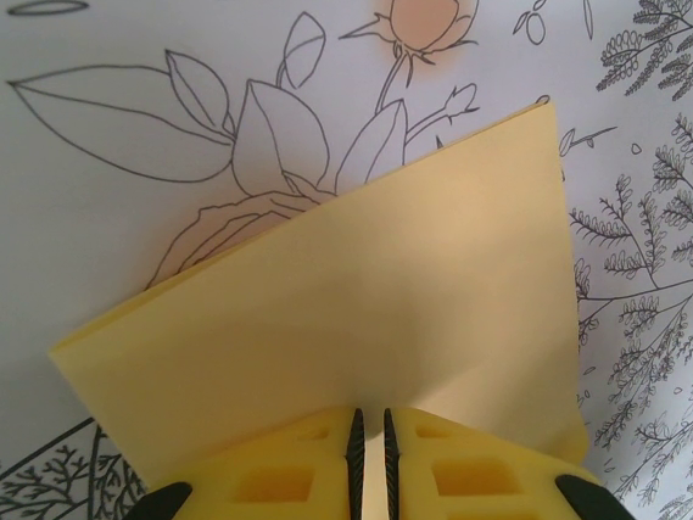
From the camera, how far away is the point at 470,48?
0.266 feet

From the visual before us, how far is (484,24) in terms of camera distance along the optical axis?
81 millimetres

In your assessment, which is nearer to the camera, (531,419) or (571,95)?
(571,95)

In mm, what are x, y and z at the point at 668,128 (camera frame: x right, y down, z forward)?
(80, -33, 114)

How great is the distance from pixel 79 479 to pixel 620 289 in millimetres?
128

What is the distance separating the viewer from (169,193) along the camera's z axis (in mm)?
66

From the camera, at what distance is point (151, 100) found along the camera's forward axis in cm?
6.2

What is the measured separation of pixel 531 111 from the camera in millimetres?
92

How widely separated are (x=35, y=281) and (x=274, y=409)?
42mm

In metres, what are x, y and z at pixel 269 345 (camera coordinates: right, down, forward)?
(-0.013, 0.014, 0.079)

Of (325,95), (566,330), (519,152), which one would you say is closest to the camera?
(325,95)

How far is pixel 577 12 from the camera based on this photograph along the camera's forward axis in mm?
90

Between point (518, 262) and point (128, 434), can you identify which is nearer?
point (128, 434)

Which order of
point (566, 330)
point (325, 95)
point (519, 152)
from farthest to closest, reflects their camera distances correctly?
point (566, 330), point (519, 152), point (325, 95)

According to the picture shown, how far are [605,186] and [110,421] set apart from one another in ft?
0.365

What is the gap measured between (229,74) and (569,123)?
0.071 m

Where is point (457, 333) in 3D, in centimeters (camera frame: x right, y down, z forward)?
(2.3, 1.5, 9.9)

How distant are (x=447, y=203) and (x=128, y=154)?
54 millimetres

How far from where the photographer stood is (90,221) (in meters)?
0.063

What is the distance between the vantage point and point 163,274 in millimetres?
69

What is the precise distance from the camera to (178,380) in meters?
0.074

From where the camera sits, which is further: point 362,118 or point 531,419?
point 531,419
